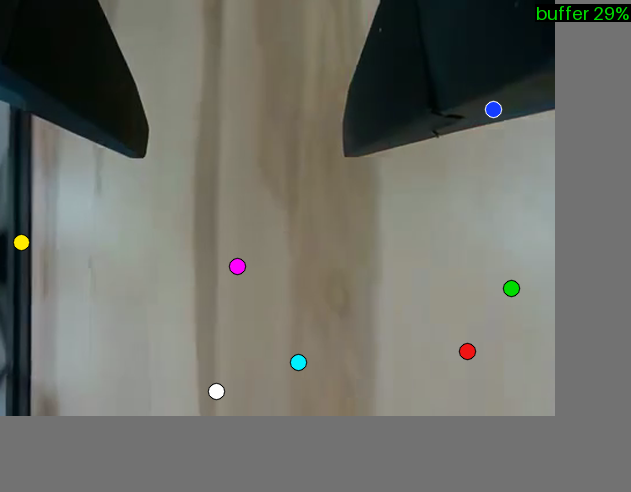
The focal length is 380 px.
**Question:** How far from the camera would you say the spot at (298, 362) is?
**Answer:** About 205 mm.

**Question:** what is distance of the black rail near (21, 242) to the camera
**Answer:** Maybe 260 mm.

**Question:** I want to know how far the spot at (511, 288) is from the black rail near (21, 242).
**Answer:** ~301 mm

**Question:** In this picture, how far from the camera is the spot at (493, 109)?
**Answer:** I'd say 61 mm.

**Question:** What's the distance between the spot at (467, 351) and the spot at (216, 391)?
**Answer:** roughly 139 mm

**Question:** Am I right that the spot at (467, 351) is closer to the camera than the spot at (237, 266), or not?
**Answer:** yes

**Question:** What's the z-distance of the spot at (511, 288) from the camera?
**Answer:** The spot at (511, 288) sits about 175 mm away.

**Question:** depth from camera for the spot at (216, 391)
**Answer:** I'd estimate 219 mm.

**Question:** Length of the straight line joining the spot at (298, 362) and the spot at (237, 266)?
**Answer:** My estimate is 62 mm.

